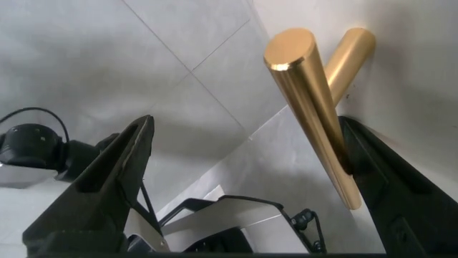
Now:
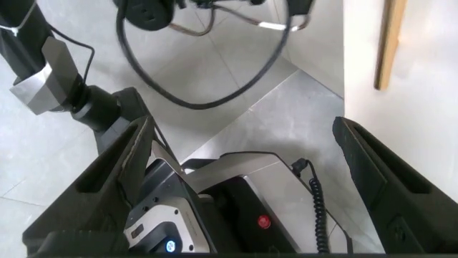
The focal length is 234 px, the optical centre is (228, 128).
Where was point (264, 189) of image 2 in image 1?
[264, 245]
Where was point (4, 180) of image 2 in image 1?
[17, 214]
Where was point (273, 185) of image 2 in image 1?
[275, 242]
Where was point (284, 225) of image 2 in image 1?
out of view
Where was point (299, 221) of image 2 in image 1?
out of view
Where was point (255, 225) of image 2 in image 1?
out of view
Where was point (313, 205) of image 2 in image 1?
out of view
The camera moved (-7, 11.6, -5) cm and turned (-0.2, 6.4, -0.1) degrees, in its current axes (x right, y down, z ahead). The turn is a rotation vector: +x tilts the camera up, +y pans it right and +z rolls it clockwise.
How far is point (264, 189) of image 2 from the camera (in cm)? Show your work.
Same point in image 1: (264, 245)
Lens distortion: small
Corrected for the turn = (264, 245) rotated by (0.2, -6.4, 0.1) degrees = (237, 243)
Disparity in y = 243 - 189 = 54 px
Pixels from centre = 243 - 128 = 115 px
Depth = (focal length × move down - pixels from centre × move ahead) / disparity = (234 × 11.6 - 115 × (-5)) / 54 = (2714.4 - (-575)) / 54 = 3289.4 / 54 = 60.9 cm
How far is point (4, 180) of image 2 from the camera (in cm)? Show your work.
Same point in image 1: (17, 214)
Lens distortion: small
Corrected for the turn = (17, 214) rotated by (0.2, -6.4, 0.1) degrees = (-36, 223)
Disparity in y = 223 - 180 = 43 px
Pixels from centre = 223 - 128 = 95 px
Depth = (focal length × move down - pixels from centre × move ahead) / disparity = (234 × 11.6 - 95 × (-5)) / 43 = (2714.4 - (-475)) / 43 = 3189.4 / 43 = 74.2 cm
